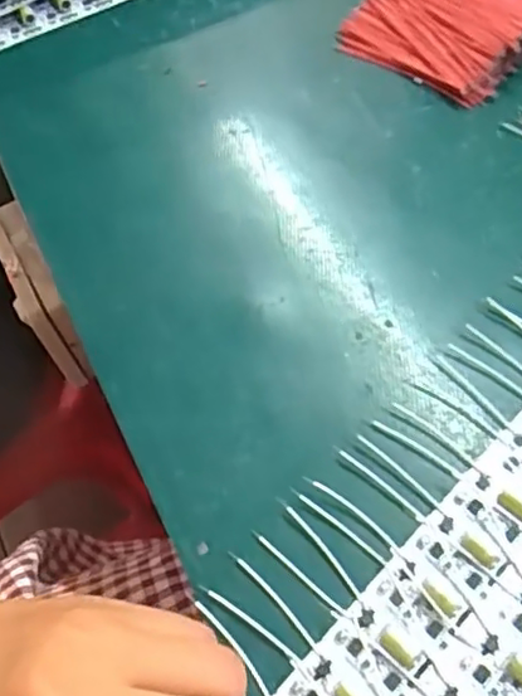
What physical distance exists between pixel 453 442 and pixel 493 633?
70 millimetres

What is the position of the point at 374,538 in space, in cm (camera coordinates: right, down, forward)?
(4.1, 6.9, 27.1)

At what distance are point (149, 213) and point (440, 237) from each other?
0.137 metres

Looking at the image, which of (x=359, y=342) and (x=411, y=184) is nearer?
(x=359, y=342)

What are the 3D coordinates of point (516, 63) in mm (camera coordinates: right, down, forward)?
(132, -148, 385)

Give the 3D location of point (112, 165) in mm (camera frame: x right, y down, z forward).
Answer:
(-74, -91, 367)

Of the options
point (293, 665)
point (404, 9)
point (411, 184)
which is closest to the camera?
point (293, 665)

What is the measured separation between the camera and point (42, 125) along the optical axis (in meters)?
0.382

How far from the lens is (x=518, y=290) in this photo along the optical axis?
0.322 metres

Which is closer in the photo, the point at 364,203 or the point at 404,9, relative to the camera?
the point at 364,203

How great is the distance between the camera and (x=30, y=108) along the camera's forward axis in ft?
1.279

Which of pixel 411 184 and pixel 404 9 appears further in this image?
pixel 404 9

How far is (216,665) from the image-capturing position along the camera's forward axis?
209mm

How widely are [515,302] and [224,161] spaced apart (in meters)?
0.151

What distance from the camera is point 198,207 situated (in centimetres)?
34.8

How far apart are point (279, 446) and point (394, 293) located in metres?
0.089

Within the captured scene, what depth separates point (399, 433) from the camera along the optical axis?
0.963ft

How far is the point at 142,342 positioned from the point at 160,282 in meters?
0.030

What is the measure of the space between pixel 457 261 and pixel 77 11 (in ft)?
0.873

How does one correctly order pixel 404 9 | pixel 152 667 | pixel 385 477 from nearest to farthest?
pixel 152 667 → pixel 385 477 → pixel 404 9

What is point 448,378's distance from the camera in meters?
0.305

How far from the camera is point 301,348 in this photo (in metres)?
0.314

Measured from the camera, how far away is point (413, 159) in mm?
362
